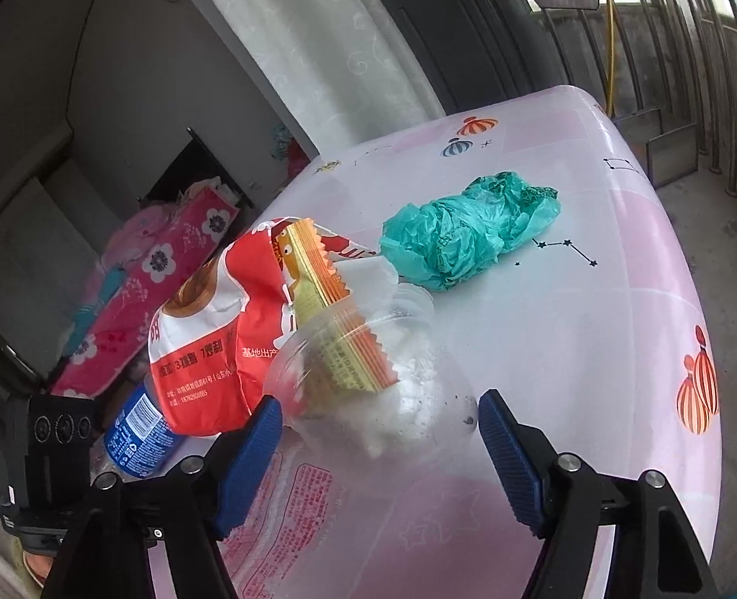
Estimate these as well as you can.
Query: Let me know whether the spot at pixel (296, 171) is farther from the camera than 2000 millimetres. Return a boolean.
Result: False
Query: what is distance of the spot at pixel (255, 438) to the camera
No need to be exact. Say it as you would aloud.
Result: Eighty-six millimetres
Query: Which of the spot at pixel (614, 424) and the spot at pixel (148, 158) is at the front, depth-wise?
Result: The spot at pixel (614, 424)
